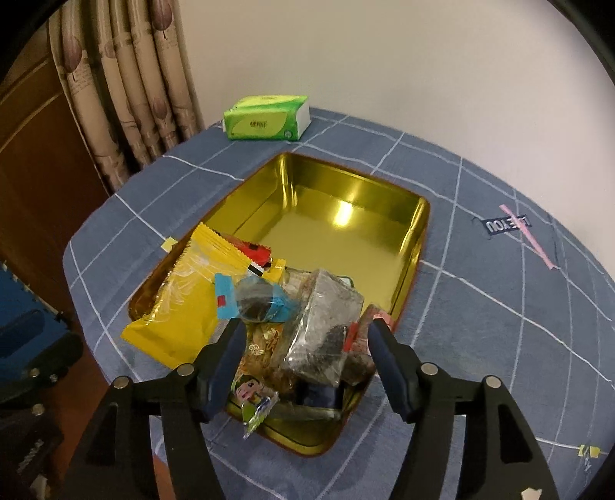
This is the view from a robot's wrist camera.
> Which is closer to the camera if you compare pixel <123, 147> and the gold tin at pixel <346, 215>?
Closer: the gold tin at pixel <346, 215>
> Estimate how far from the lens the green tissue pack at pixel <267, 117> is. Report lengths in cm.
33.0cm, roughly.
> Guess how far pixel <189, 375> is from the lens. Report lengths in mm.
About 66mm.
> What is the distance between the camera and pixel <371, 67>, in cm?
I'd estimate 33.1cm.
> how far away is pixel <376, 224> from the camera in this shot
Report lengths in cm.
24.8cm, roughly.
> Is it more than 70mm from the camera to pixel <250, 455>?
Yes
